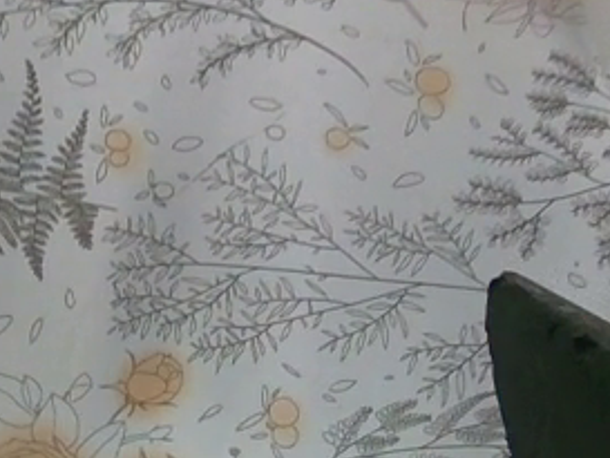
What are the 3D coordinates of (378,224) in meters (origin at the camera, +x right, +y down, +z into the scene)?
(0.025, -0.002, 0.312)

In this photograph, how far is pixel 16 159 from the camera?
298mm

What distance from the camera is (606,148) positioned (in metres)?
0.330

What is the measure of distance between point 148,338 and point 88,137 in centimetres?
7.4

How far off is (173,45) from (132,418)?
0.132 metres

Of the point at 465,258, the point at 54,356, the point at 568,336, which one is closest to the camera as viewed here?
the point at 568,336

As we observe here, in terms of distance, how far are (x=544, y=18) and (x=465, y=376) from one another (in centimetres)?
13.8

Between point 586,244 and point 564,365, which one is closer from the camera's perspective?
point 564,365

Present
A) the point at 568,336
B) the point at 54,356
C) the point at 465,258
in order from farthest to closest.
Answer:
the point at 465,258 > the point at 54,356 > the point at 568,336

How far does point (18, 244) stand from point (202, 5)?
10.9 centimetres

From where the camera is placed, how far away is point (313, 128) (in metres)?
0.315

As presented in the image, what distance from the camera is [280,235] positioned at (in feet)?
1.006

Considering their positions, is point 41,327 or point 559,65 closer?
point 41,327

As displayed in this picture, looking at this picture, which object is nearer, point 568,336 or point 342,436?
point 568,336

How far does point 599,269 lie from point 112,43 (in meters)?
0.193

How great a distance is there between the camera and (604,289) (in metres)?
0.320

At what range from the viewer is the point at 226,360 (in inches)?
11.69

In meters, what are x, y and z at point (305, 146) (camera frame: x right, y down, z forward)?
(-0.001, -0.030, 0.314)

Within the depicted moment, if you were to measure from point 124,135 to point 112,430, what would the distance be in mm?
101

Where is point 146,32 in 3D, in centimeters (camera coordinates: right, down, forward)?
(-5.8, -7.2, 31.3)

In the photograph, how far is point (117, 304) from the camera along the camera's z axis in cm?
29.5

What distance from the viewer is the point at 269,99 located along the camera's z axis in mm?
315

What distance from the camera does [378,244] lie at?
311 mm
